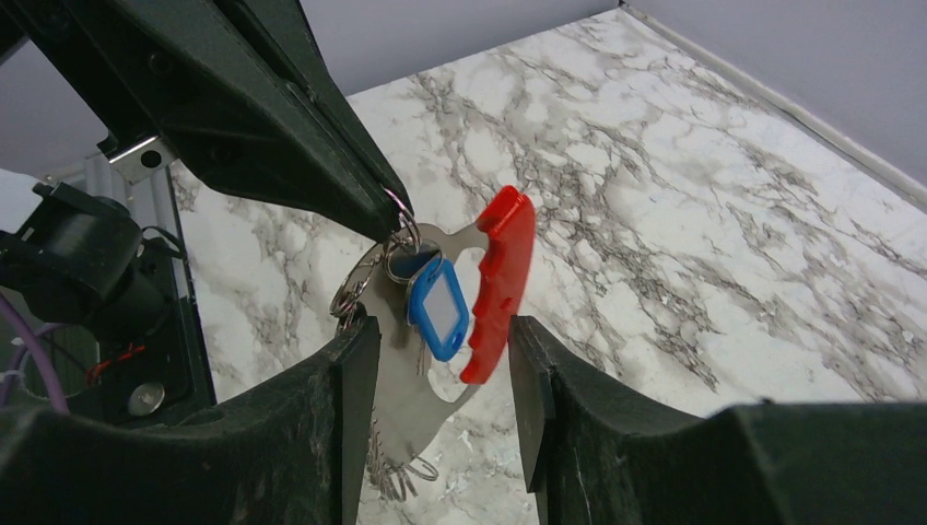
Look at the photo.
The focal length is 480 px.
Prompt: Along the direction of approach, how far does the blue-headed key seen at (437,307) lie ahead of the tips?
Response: About 0.6 cm along the axis.

